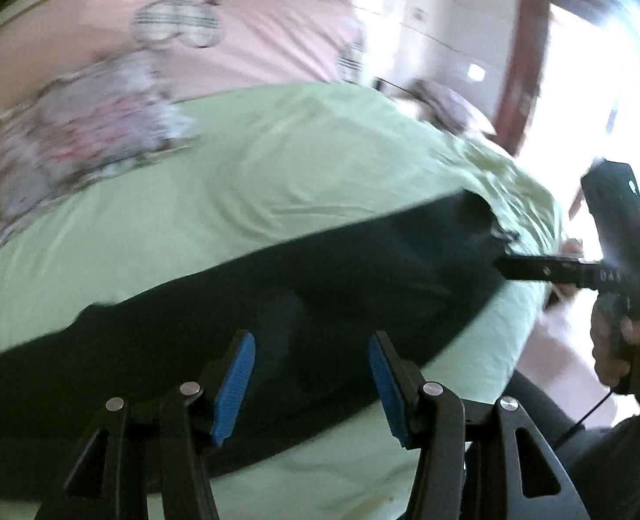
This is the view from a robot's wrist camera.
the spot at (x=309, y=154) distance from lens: 40.4 cm
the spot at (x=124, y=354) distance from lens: 15.0 cm
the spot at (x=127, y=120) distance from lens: 32.2 cm
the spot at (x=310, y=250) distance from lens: 22.9 cm
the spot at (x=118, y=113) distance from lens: 30.7 cm
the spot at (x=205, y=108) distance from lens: 47.4 cm
